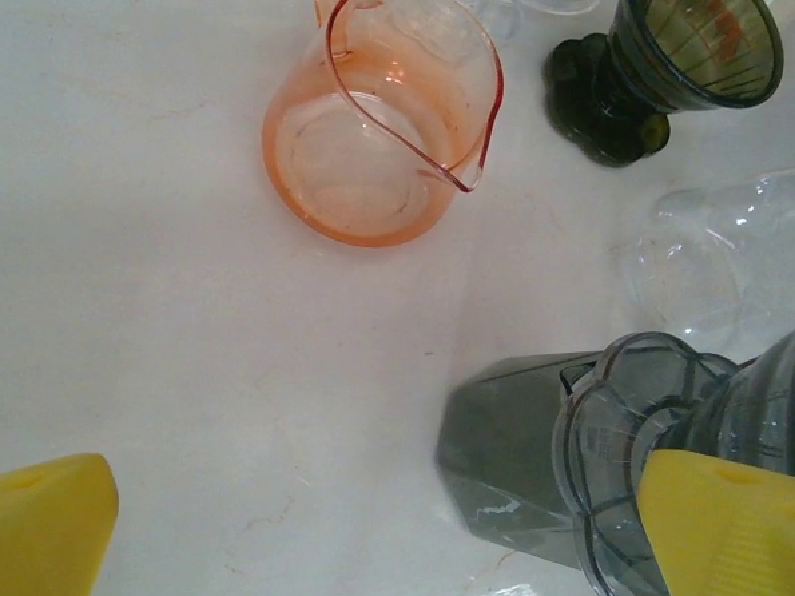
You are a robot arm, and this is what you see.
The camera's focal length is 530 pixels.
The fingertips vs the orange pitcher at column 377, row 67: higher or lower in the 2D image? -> Lower.
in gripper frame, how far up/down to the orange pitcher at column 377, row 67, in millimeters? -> Up: 54mm.
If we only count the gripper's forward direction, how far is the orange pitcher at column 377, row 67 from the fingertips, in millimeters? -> 242mm.
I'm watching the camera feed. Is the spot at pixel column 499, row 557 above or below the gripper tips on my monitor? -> Below.
